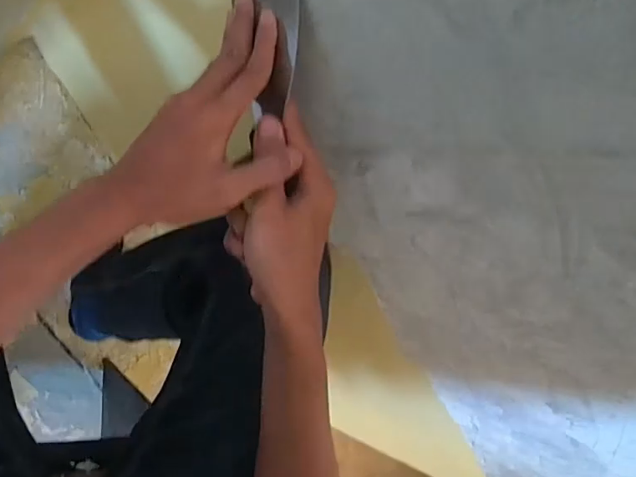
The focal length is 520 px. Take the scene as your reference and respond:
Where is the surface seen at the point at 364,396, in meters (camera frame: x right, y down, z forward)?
(0.069, 0.198, 0.639)

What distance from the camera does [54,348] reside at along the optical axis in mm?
785

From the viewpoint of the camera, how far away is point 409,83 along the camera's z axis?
30.9 centimetres

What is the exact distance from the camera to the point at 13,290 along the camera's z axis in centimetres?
26.0

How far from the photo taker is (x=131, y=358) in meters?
0.878

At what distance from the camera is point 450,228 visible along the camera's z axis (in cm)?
36.7

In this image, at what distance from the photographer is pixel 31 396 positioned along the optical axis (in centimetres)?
76.3

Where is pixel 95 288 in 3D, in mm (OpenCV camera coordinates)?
(-320, 76, 696)

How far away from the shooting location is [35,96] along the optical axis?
29.15 inches

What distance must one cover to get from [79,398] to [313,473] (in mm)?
629

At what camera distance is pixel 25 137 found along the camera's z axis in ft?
2.417

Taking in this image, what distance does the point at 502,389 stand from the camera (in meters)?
0.433

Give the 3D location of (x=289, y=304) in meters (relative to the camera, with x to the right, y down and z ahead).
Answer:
(-0.018, 0.043, 0.340)
